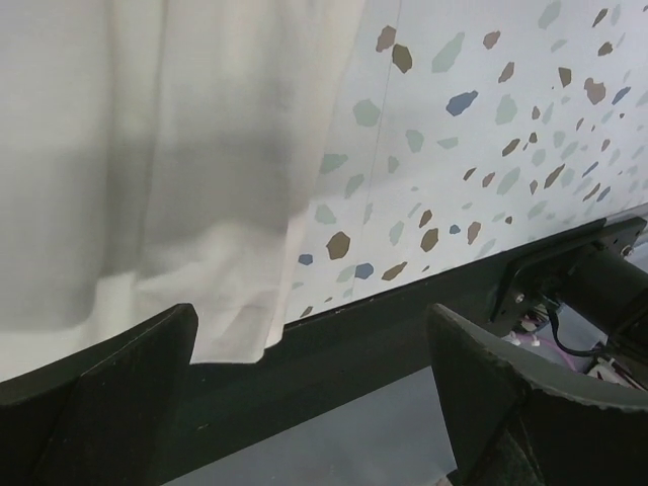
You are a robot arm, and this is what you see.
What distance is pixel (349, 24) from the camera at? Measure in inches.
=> 5.8
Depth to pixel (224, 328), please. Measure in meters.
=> 0.210
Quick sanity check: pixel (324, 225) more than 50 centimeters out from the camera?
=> nope
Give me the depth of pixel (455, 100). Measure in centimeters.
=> 19.5
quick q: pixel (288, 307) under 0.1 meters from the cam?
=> nope
